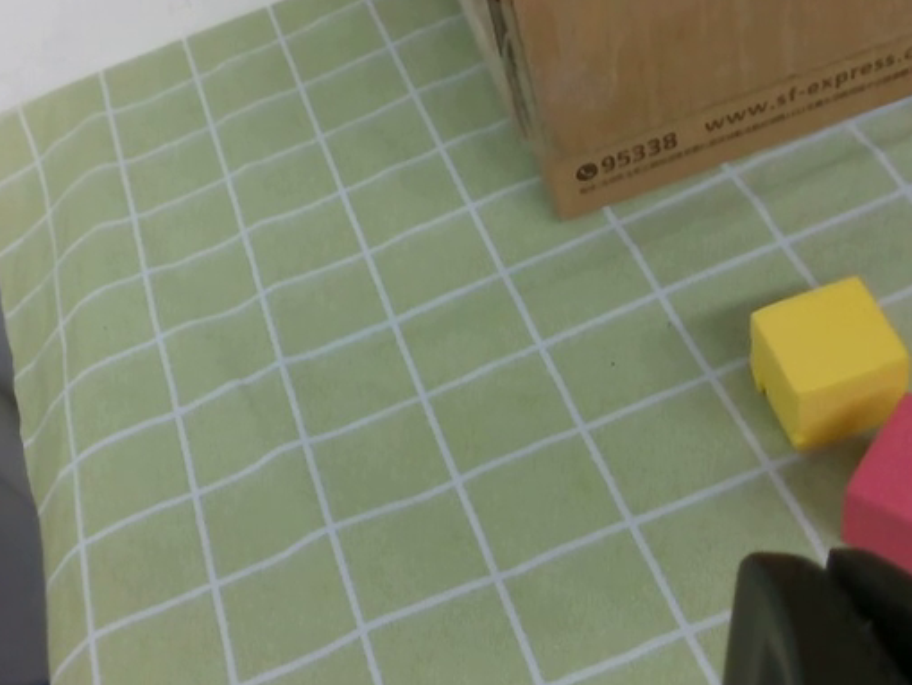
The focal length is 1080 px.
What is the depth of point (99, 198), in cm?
53.1
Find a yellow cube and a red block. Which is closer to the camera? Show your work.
Yellow cube: pixel (828, 355), depth ≈ 34.0 cm
Red block: pixel (907, 495), depth ≈ 30.9 cm
Compare the depths: 30.9 < 34.0
Answer: red block
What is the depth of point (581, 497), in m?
0.37
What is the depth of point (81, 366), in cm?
47.2
